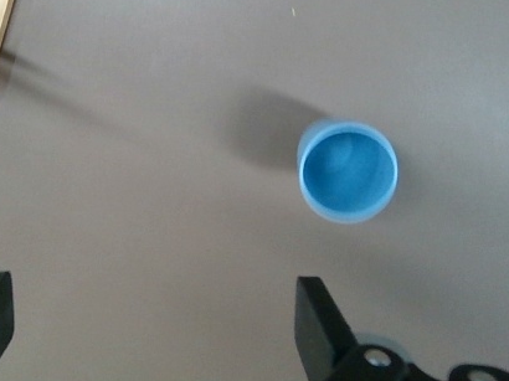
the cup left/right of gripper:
right
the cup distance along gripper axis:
31.2 centimeters
